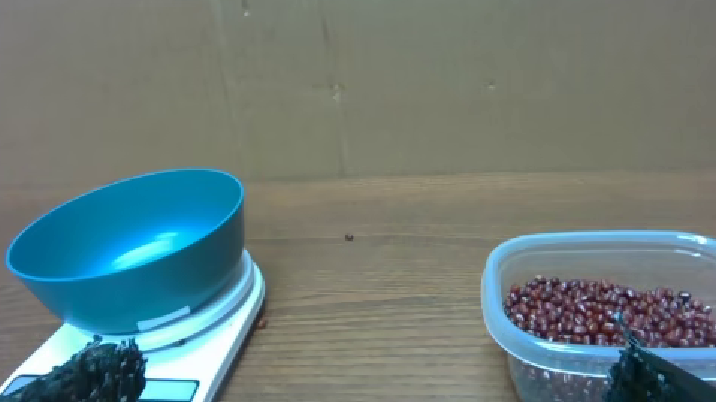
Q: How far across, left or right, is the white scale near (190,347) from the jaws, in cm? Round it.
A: left 14
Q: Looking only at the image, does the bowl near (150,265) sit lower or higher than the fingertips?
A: higher
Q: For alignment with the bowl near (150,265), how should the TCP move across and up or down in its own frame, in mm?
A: left 146; down 96
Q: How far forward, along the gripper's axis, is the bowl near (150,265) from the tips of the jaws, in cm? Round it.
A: 19
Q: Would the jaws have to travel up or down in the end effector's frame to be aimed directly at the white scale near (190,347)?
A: down
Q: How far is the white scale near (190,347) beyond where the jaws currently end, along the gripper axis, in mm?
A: 196
